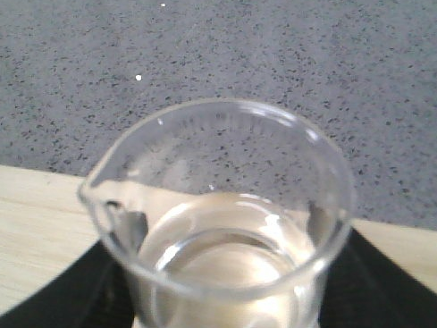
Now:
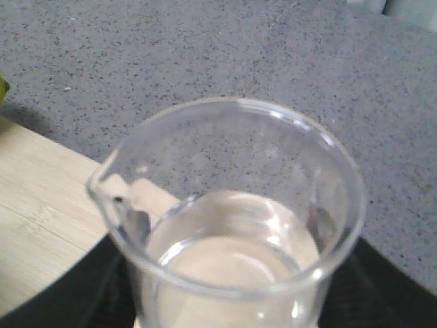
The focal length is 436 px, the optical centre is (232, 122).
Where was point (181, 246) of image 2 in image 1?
moved
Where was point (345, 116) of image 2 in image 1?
[328, 44]
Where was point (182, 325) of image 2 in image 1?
moved
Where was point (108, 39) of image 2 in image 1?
[31, 43]
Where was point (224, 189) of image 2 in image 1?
moved
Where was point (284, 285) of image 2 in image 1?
moved
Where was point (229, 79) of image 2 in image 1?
[179, 44]
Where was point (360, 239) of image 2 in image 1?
on the gripper
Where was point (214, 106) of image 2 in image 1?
moved
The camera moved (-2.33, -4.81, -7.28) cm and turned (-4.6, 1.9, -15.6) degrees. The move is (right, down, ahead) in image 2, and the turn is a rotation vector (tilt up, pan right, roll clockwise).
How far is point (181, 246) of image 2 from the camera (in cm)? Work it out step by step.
In image 1: it moved, so can't triangulate
Depth by eye ≈ 11.9 cm
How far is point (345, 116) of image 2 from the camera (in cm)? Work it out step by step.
In image 1: (328, 44)
Lens distortion: small
Corrected for the turn = (328, 44) rotated by (4.6, -1.9, 15.6) degrees = (337, 36)
Disparity in y = 36 − 116 = -80 px
Pixels from centre = 36 − 122 = -86 px
Depth = (focal length × move down − pixels from centre × move ahead) / disparity = (436 × (-4.81) − (-86) × (-7.28)) / (-80) = (-2097.16 − 626.08) / (-80) = -2723.24 / (-80) = 34.0 cm
